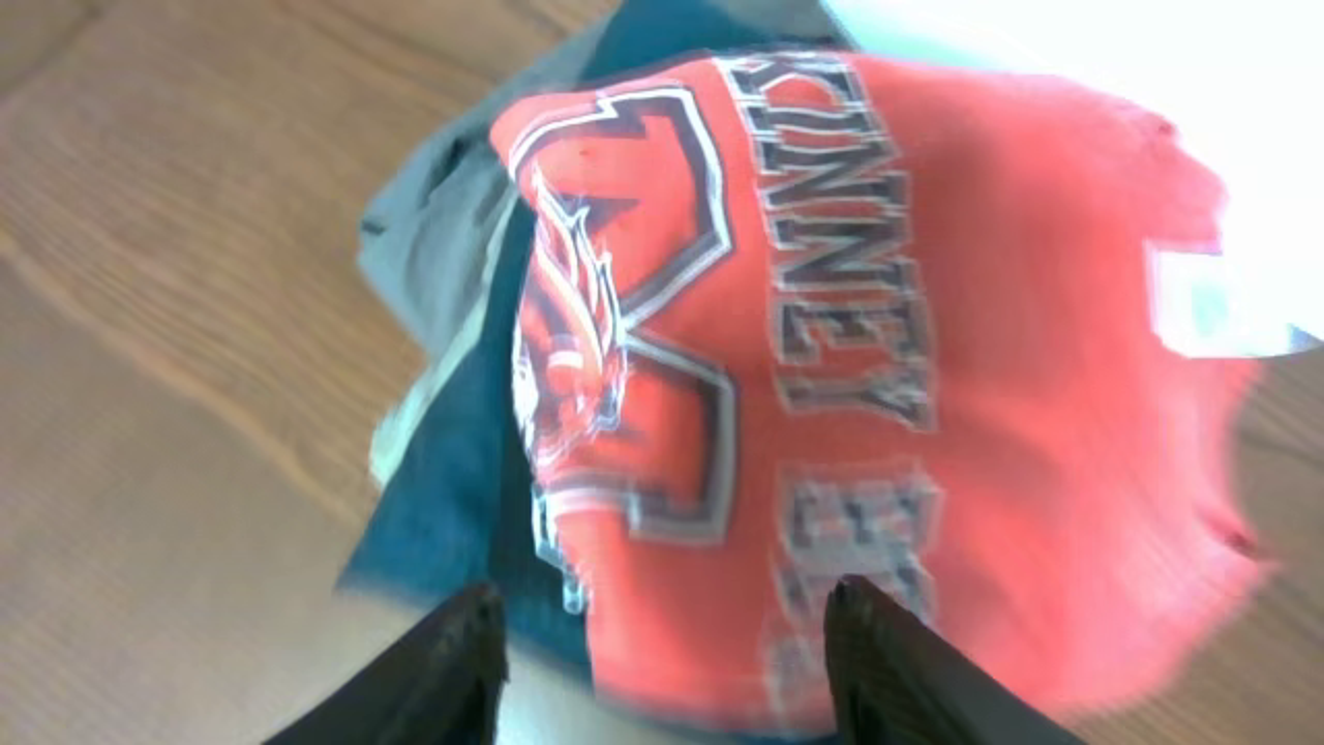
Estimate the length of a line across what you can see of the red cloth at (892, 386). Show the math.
Real size: about 23.6 cm
Edge pixels: (521, 411), (1254, 362)
Size in the image = sqrt((1254 - 521)^2 + (411 - 362)^2) = 735 px
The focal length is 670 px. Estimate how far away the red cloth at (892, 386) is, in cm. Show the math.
Depth = focal length * real size / size in the image = 670 * 23.6 / 735 = 21.5 cm
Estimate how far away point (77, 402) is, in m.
0.317
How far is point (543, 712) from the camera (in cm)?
29.4
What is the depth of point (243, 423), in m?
0.320
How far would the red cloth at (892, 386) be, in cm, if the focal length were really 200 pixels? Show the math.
Depth = focal length * real size / size in the image = 200 * 23.6 / 735 = 6.4 cm
